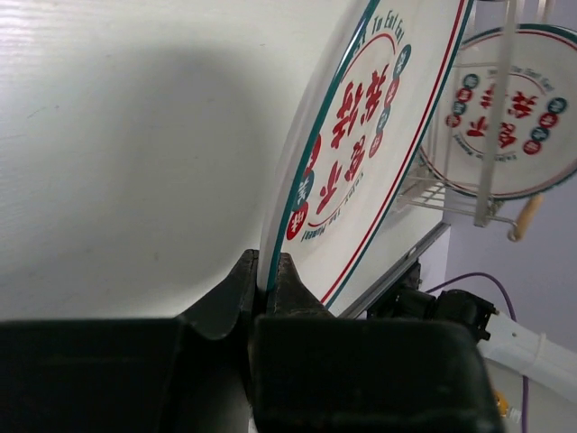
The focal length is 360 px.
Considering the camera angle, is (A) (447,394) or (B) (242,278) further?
(B) (242,278)

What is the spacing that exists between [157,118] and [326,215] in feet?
0.422

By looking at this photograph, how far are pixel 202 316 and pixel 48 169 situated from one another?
0.528 feet

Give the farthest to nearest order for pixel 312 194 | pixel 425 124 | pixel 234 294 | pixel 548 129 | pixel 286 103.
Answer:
1. pixel 548 129
2. pixel 286 103
3. pixel 425 124
4. pixel 312 194
5. pixel 234 294

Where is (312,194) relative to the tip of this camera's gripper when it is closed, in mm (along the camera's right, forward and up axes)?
(19, 11, 28)

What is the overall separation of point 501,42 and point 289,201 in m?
0.340

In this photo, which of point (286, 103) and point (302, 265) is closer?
point (302, 265)

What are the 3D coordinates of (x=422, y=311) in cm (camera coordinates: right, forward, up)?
(23.3, 58.2, -15.1)

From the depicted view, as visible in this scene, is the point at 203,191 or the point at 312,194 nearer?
the point at 312,194

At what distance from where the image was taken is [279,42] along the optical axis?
29.5cm

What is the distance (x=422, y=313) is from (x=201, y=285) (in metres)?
0.429

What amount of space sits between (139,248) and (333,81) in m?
0.188

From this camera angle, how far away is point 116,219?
8.80 inches

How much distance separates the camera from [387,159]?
0.220 m

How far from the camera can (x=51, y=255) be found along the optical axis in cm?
20.0

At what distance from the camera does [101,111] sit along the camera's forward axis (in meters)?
0.203

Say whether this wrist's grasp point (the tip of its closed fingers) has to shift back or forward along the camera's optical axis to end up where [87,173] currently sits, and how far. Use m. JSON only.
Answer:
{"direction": "forward", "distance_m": 0.055}

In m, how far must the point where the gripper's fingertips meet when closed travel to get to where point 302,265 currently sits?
0.045

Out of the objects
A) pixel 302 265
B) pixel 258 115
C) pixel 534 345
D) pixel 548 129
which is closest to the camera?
pixel 302 265

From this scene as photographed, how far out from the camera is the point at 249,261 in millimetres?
128

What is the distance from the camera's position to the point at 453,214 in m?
0.799

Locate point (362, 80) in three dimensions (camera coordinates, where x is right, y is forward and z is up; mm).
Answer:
(33, 143, 56)

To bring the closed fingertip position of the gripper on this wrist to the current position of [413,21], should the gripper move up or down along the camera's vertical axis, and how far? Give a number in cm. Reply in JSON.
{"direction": "up", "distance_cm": 10.1}

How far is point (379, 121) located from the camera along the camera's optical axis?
18.3 cm

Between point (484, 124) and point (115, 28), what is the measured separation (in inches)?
16.51

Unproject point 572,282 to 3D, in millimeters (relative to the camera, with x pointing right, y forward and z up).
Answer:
(580, 699, -125)

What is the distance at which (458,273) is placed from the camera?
2.775 ft
